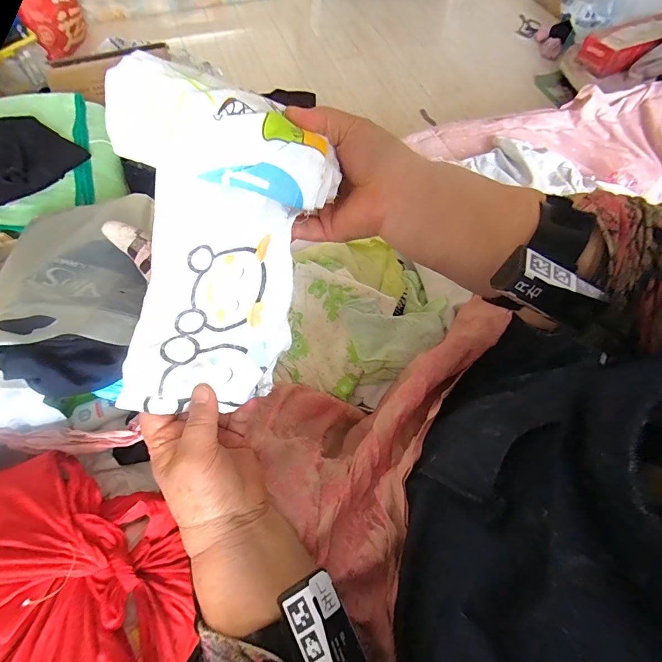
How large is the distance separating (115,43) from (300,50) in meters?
0.724

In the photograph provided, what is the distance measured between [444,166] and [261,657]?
351 mm

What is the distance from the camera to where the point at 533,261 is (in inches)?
9.07

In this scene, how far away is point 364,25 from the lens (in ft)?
5.447

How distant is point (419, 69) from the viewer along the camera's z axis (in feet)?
5.057

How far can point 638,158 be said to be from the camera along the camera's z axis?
2.404 ft

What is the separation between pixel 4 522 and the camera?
34.9 centimetres

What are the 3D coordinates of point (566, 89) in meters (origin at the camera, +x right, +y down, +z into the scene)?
(0.982, -1.003, 1.478)

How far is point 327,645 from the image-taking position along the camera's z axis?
0.202m

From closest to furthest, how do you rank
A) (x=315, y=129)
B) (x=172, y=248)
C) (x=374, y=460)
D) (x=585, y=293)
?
(x=585, y=293) → (x=315, y=129) → (x=172, y=248) → (x=374, y=460)

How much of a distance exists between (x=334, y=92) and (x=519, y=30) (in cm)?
100.6

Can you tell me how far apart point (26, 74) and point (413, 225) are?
1.811m

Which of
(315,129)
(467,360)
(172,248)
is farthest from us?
(467,360)

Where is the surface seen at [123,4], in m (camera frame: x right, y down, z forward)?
(-0.933, -1.466, 1.595)

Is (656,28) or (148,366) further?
(656,28)

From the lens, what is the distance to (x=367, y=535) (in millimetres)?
302

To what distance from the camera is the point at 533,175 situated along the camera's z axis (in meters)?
0.672

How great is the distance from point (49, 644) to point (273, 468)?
0.236 metres

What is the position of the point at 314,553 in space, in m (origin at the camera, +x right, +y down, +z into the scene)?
(-0.013, 0.182, 0.291)

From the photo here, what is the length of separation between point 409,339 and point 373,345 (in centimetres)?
4.8

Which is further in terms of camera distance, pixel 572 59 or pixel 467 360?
pixel 572 59

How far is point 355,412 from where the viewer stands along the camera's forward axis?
0.458m

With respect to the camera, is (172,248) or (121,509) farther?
(121,509)
